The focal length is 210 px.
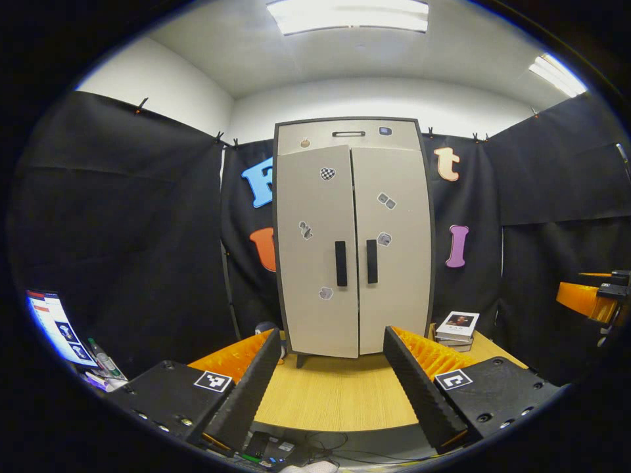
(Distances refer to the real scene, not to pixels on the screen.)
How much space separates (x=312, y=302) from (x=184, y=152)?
1036 millimetres

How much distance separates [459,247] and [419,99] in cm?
149.6

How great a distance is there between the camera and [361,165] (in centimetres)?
53.8

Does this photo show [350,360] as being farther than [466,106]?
No

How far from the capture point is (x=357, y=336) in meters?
0.542

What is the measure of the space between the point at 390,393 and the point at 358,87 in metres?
2.389

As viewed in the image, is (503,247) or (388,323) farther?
(503,247)

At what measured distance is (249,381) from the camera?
7.5 cm

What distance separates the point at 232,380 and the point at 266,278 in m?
1.244

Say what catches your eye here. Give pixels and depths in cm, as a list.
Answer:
- wooden table (339,395): 49.6 cm
- cabinet (352,243): 53.4 cm

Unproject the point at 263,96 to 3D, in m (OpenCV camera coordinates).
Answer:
(-0.549, -1.530, 1.574)

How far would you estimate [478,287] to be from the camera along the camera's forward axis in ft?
3.200

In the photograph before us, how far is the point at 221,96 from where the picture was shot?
1401mm

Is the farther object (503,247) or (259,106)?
(259,106)

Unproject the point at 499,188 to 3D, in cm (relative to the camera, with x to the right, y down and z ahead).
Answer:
(116.9, -36.7, 93.4)

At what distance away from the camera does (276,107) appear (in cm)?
155.7

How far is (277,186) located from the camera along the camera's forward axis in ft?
2.063

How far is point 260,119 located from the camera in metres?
1.569
